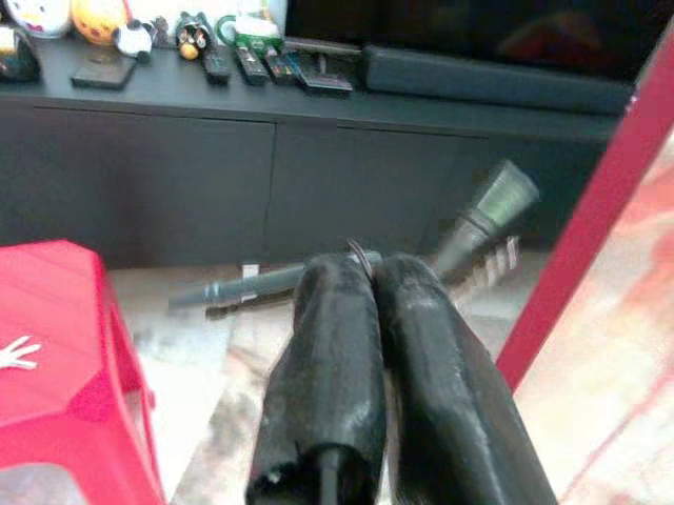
the spot at pixel (87, 357) camera range: 17.1 inches
the spot at pixel (61, 360) camera range: 16.6 inches
the spot at pixel (630, 396) camera range: 11.1 inches
the spot at pixel (334, 317) camera range: 2.5 inches
the spot at pixel (301, 38) camera range: 35.1 inches
the spot at pixel (83, 78) camera range: 26.1 inches
straight-line distance the spot at pixel (371, 139) to the spot at pixel (301, 38): 11.3 inches
